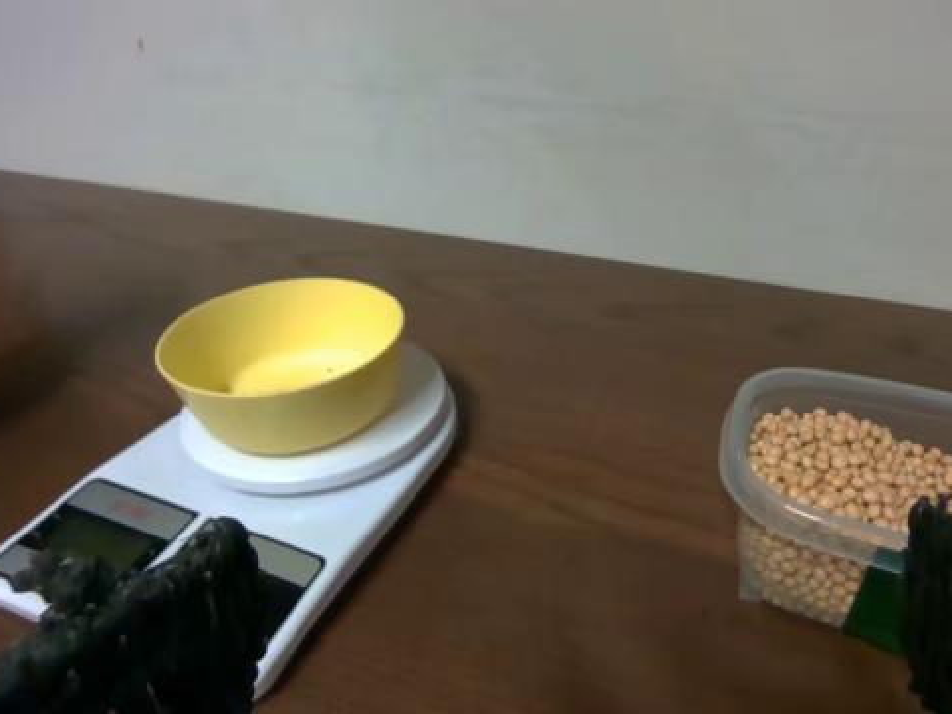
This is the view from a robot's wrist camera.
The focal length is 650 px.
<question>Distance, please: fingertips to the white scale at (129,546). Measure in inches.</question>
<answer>11.2 inches</answer>
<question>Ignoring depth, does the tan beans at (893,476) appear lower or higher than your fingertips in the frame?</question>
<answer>Higher</answer>
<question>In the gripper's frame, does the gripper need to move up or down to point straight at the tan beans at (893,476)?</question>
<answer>Down</answer>
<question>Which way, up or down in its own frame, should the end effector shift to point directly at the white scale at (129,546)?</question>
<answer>Down</answer>
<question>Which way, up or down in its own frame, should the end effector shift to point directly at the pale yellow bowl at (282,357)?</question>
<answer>Down</answer>
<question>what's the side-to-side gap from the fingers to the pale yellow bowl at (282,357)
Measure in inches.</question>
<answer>Left 6.6 inches</answer>
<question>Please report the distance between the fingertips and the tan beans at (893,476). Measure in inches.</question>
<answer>9.2 inches</answer>
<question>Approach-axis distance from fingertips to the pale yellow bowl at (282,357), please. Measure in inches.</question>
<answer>10.3 inches</answer>
